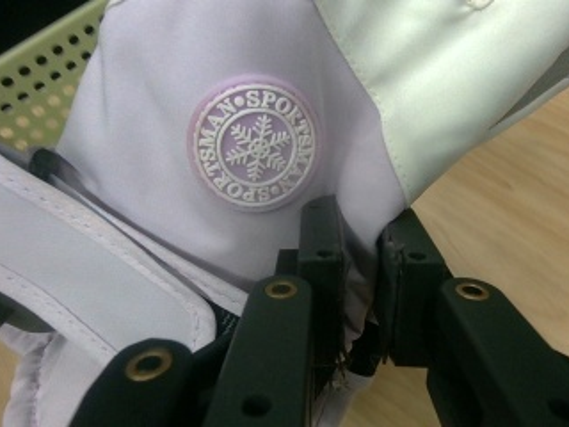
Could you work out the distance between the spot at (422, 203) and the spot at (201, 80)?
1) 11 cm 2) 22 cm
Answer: 2)
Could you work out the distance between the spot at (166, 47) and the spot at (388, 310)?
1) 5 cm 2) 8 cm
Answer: 2)
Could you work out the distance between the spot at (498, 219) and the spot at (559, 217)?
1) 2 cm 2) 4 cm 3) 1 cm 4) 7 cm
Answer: 2)
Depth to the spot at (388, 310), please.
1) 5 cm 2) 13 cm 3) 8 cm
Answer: 3)
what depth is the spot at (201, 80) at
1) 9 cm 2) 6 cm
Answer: 1)
